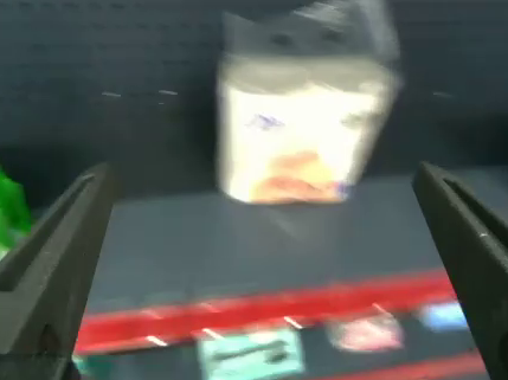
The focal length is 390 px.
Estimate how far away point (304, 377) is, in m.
0.76
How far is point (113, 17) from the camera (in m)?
0.50
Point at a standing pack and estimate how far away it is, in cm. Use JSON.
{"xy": [304, 107], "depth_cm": 37.5}
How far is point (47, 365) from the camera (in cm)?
6.5
